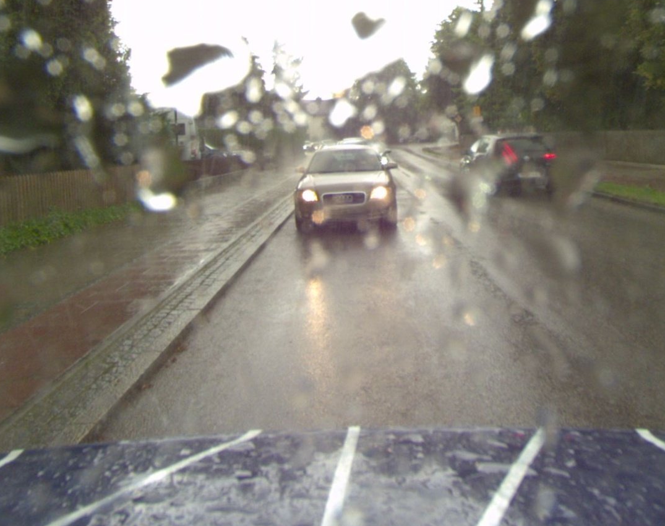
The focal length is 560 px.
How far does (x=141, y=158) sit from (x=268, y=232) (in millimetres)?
4988

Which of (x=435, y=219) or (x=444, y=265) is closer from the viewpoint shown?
(x=444, y=265)

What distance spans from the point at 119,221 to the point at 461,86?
3607 centimetres

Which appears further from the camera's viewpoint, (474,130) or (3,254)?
(474,130)

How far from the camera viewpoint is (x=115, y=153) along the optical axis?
39.9 ft

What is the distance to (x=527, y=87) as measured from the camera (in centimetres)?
2466

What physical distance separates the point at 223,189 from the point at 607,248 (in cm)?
1466

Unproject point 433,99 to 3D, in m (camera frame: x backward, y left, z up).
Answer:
(-47.90, -9.08, 14.43)

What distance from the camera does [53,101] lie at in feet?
31.5

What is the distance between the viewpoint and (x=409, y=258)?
7801 mm

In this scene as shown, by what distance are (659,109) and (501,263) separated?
17.0m

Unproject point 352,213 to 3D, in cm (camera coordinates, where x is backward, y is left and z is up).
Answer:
(-885, -34, 80)

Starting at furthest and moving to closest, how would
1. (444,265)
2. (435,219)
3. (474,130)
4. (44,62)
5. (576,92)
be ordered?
(474,130), (576,92), (435,219), (44,62), (444,265)

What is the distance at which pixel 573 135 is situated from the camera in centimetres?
2099

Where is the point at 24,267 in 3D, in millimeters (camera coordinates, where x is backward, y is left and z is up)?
(-8436, 4378, -5)

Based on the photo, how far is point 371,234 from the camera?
31.7ft

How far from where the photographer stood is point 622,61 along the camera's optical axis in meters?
16.9

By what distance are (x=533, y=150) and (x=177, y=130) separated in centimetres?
951

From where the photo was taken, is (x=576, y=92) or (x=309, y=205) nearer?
(x=309, y=205)

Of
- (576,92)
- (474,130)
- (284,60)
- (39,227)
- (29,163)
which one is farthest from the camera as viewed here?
(284,60)

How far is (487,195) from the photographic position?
1411 centimetres

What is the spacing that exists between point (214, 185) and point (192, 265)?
12672 millimetres

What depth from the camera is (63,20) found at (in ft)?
24.6
